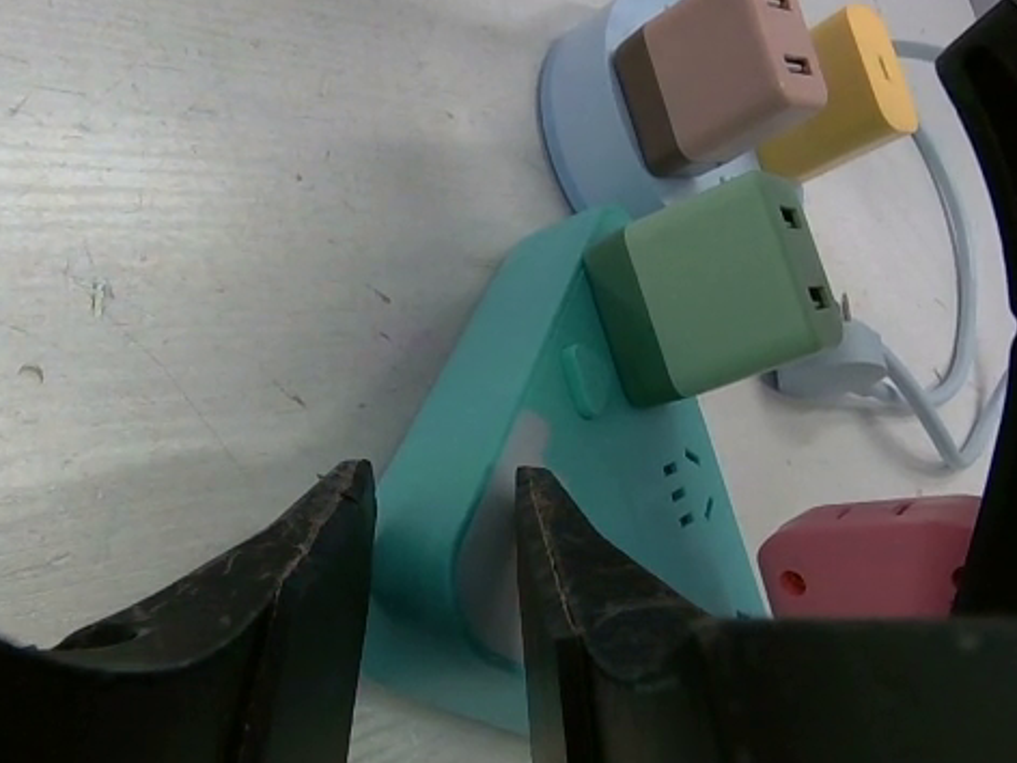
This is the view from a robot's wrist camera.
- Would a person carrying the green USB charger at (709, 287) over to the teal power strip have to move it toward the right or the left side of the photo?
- left
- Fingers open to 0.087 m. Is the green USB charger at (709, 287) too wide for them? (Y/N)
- N
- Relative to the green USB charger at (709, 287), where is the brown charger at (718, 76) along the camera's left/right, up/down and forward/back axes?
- 0.013 m to the right; 0.059 m up; 0.038 m forward
